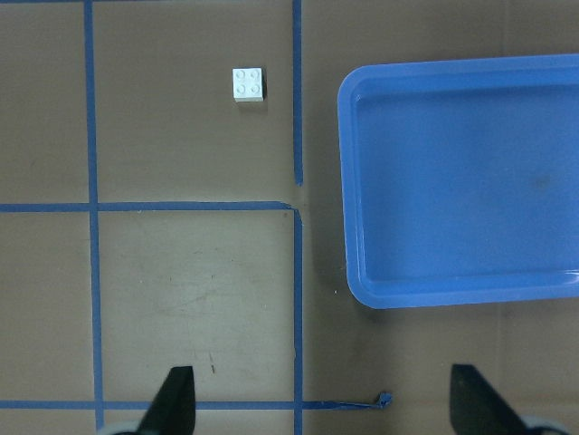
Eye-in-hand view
(1) With 12 o'clock as straight ahead, which is closer to the direction of the blue tray at (459,149) for a viewer at the camera looking where it looks: 9 o'clock or 3 o'clock?
Solution: 3 o'clock
(2) Camera's-eye view: which sideways move, left or right, would risk hitting the white block at (248,79)?
Solution: left
